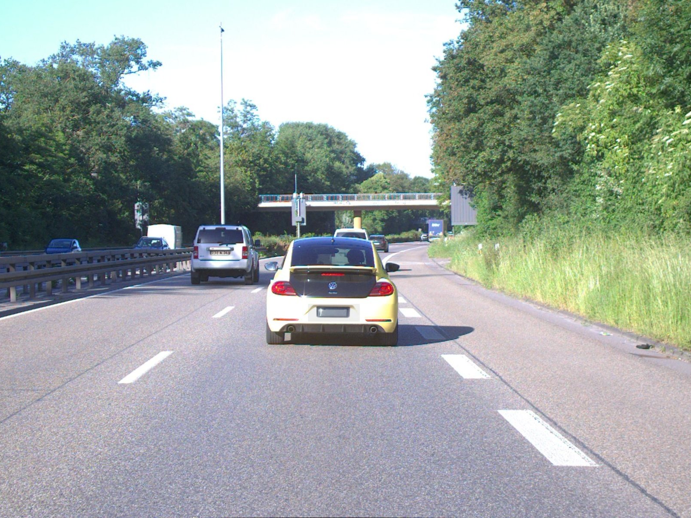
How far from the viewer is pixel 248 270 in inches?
1696

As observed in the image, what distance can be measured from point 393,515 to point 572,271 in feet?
73.4

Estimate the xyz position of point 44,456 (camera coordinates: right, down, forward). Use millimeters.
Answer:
(-2042, 1332, 10005)

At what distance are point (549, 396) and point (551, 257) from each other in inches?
797

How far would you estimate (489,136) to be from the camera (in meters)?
59.8

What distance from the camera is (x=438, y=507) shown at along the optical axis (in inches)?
326

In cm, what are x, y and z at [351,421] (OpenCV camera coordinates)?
(5, 130, 1191)

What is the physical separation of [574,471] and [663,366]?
8.02m

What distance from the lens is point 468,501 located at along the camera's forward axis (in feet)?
28.1

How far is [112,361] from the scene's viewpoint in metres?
17.1

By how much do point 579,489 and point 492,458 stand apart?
47.7 inches

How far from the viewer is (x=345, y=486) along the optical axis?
355 inches

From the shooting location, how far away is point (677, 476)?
954cm

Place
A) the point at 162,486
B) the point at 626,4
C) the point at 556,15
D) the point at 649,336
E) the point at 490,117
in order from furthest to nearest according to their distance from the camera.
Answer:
1. the point at 490,117
2. the point at 556,15
3. the point at 626,4
4. the point at 649,336
5. the point at 162,486

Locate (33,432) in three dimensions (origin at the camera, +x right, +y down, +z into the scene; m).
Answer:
(-2.34, 1.30, 11.07)

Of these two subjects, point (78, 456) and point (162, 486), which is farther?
point (78, 456)

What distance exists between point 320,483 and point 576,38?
42.5 m

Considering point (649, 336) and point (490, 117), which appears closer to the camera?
point (649, 336)

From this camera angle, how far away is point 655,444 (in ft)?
36.2

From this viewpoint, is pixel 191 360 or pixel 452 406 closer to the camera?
pixel 452 406

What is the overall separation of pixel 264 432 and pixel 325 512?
128 inches

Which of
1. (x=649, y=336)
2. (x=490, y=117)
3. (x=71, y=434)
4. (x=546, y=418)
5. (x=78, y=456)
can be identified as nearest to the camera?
(x=78, y=456)

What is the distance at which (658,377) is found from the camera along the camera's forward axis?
629 inches
